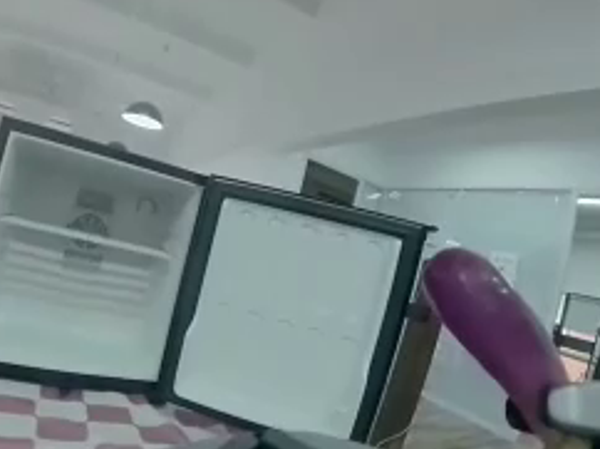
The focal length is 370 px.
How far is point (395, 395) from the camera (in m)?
1.896
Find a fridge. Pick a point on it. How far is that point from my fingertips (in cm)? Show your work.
Where the fingertips would meet: at (271, 429), depth ≈ 11.0 cm
Fridge: at (241, 301), depth ≈ 69.9 cm
Ahead = object depth - fingertip depth = 69.9 - 11.0 = 58.9 cm
Right of the fingertips ≈ -1.5 cm
Down from the fingertips ≈ 3.1 cm
Straight-line distance = √(ahead² + right² + down²) = √(58.9² + (-1.5)² + 3.1²) = 59.0 cm
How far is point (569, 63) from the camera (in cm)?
137.2
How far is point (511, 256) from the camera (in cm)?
311.1
